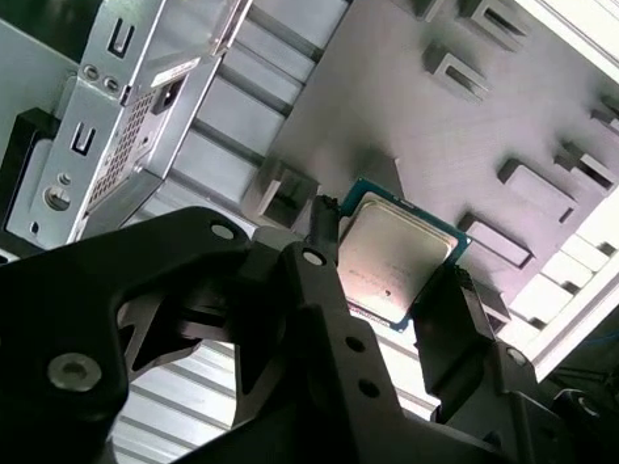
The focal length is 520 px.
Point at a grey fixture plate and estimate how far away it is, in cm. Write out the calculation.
Position in the image: (373, 101)
Endpoints: (331, 43), (600, 201)
Span in pixels = √((600 - 331)² + (201 - 43)²) = 312 px
Physical span ≈ 21.5 cm
Distance from the camera = focal length · physical span / span in pixels = 520 · 21.5 / 312 = 35.8 cm
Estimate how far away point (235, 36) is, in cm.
32.0
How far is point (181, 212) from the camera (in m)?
0.108
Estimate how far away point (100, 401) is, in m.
0.064
